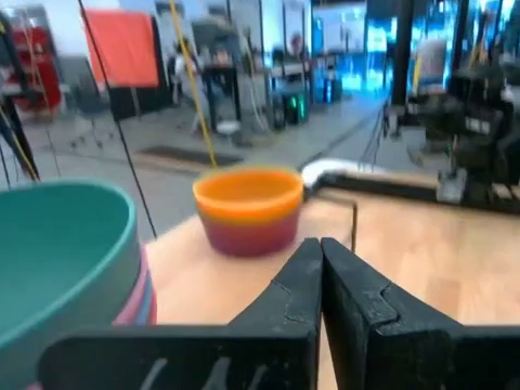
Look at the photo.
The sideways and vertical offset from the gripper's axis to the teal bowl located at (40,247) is 0.16 metres left and 0.05 metres down.
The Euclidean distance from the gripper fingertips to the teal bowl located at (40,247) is 0.19 metres.
